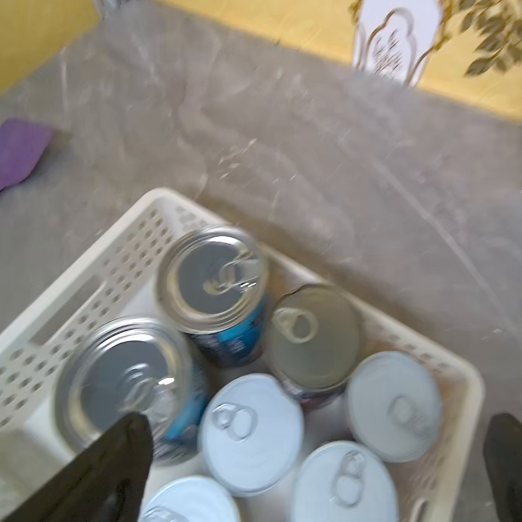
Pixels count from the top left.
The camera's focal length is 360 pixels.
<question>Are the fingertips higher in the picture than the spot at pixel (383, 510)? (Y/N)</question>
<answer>Y.</answer>
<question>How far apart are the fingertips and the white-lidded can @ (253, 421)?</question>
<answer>Roughly 7.7 inches.</answer>
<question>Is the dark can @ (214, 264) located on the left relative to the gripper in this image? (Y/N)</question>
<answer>Y.</answer>
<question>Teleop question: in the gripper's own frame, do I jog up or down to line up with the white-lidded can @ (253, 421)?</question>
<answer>Down.</answer>
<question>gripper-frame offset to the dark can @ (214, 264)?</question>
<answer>3.0 inches left, 2.3 inches down, 6.8 inches forward.</answer>
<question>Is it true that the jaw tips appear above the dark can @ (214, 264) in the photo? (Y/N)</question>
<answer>N.</answer>
